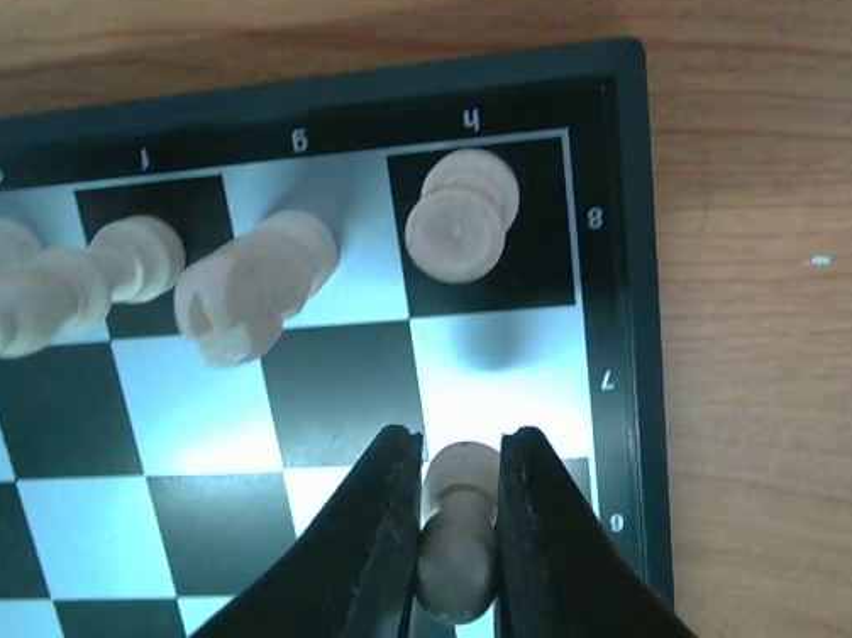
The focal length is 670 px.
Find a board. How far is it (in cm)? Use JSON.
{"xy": [109, 481], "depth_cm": 14.4}
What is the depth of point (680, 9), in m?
0.124
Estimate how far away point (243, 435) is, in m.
0.138
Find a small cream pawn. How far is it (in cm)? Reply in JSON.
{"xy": [463, 215], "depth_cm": 9.0}
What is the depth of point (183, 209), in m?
0.127
